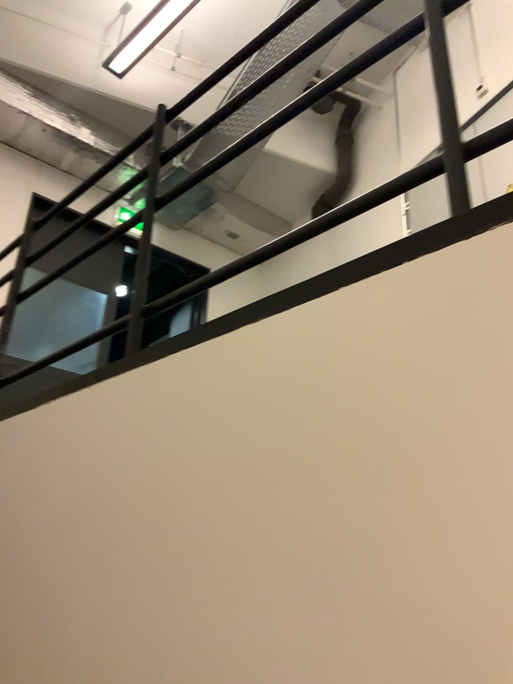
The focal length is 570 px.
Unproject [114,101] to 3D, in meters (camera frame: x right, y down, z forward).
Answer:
(-1.15, -1.91, 4.68)

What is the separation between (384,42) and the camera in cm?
139

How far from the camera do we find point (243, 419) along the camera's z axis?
1.09m

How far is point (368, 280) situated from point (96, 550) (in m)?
0.84

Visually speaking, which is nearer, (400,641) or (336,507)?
(400,641)

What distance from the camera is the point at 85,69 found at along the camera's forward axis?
15.2 ft

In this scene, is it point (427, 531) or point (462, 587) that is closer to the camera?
point (462, 587)

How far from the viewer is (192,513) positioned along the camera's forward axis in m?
1.09

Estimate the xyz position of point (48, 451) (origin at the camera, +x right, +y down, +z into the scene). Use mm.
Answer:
(-580, 327, 1599)

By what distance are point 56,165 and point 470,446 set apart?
4.88 metres

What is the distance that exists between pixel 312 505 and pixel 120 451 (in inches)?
23.6

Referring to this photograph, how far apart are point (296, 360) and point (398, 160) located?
12.3 ft

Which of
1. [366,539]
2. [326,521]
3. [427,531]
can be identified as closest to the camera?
[427,531]

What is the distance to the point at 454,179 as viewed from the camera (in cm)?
97

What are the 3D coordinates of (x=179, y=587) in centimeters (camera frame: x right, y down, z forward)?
(-14, 47, 105)

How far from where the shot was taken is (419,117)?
4191 millimetres

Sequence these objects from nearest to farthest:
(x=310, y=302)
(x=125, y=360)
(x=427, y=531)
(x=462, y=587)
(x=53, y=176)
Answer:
(x=462, y=587) < (x=427, y=531) < (x=310, y=302) < (x=125, y=360) < (x=53, y=176)

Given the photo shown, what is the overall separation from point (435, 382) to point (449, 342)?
63mm

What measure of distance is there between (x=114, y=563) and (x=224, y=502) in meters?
0.34

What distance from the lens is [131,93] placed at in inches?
183

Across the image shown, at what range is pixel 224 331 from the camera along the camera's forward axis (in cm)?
123

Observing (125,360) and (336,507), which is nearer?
(336,507)

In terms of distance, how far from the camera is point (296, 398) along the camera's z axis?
101 centimetres
